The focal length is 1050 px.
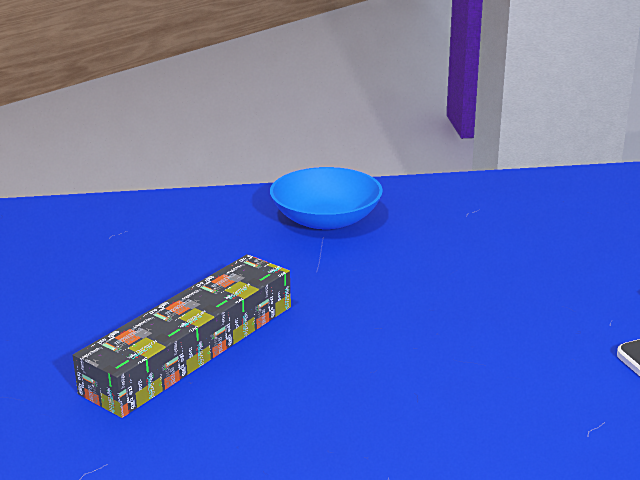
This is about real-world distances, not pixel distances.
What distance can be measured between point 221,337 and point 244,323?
26mm

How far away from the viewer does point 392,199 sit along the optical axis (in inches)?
41.21

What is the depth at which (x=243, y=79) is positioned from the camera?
12.719ft

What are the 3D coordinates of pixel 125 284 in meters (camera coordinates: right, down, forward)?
(-0.166, 0.038, 0.901)

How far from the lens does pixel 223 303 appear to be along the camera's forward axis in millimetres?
803

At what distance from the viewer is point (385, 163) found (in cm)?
318.3

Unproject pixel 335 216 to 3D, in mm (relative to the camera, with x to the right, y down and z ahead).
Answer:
(14, -21, 953)

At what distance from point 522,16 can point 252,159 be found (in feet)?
4.342

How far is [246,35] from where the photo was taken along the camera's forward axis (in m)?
4.368

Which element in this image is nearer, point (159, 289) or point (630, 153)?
point (159, 289)

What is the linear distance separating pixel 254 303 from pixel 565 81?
4.800 ft

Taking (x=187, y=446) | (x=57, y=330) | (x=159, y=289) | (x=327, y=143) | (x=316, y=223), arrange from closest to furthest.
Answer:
(x=187, y=446) < (x=57, y=330) < (x=159, y=289) < (x=316, y=223) < (x=327, y=143)

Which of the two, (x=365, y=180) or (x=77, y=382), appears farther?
(x=365, y=180)

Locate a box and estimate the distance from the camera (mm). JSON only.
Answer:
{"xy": [180, 334], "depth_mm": 765}

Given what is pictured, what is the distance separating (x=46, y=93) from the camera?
12.334 ft

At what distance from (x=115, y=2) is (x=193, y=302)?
3.247 metres

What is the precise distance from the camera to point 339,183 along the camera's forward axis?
1041 mm

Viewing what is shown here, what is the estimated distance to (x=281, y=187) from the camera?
1019 mm
